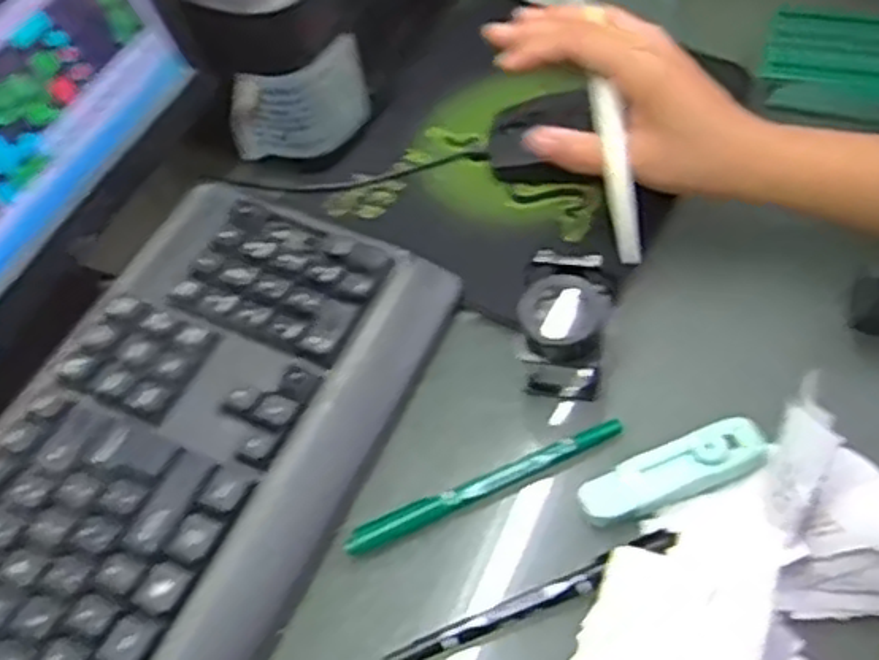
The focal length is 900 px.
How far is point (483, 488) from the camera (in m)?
0.410
